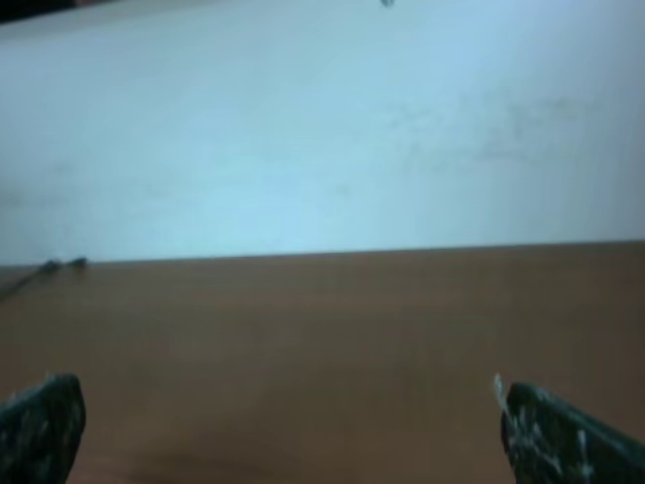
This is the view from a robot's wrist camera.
Operator: What's the depth to the spot at pixel (258, 182)?
A. 64.5cm B. 40.2cm C. 103.4cm D. 166.0cm
Robot: A
Operator: If I'm looking through this camera, how far away is the spot at pixel (434, 305)?
A. 28.2cm B. 95.2cm C. 175.0cm D. 51.8cm
Robot: D
Operator: What is the true 3D distance from the spot at pixel (226, 205) to the spot at pixel (265, 262)?
A. 6.7cm B. 10.8cm C. 4.2cm
Robot: B
Operator: From the camera, how far is the spot at pixel (62, 416)?
A. 5.2cm B. 3.2cm C. 8.4cm
Robot: C
Operator: In this picture, how far from the camera is the spot at pixel (261, 230)?
A. 41.1cm B. 67.8cm
Robot: B
Operator: From the spot at pixel (258, 182), how far is the spot at pixel (483, 276)?
A. 73.9cm B. 357.0cm C. 33.6cm D. 162.4cm
Robot: C
Operator: Under 100cm from the camera, the spot at pixel (483, 276)?
A. No B. Yes
Robot: B
Operator: Please report the distance between the lens and the spot at pixel (265, 262).
A. 15.7cm B. 25.4cm C. 67.0cm D. 41.3cm
Robot: C
